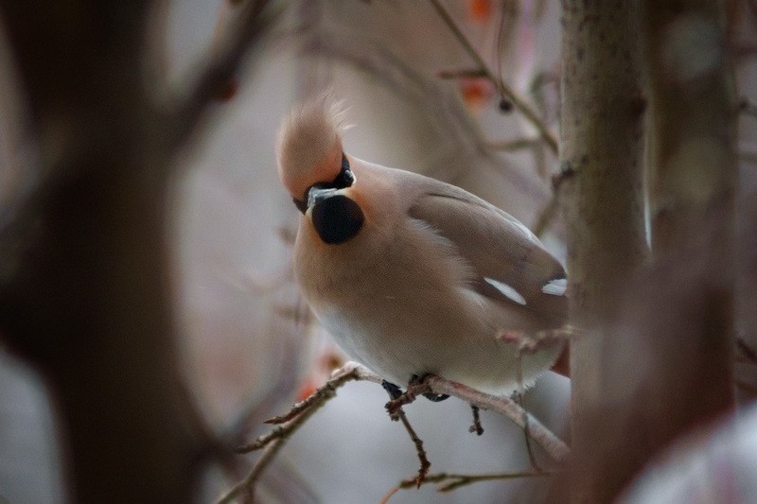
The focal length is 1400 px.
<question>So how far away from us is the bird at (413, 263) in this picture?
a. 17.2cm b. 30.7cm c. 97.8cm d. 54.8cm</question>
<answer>d</answer>
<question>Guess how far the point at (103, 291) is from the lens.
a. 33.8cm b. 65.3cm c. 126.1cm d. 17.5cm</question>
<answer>a</answer>
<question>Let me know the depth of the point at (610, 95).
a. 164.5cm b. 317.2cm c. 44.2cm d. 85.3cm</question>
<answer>c</answer>
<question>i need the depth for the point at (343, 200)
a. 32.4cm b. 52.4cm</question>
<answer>b</answer>
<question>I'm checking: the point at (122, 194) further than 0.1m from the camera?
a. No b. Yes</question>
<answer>b</answer>
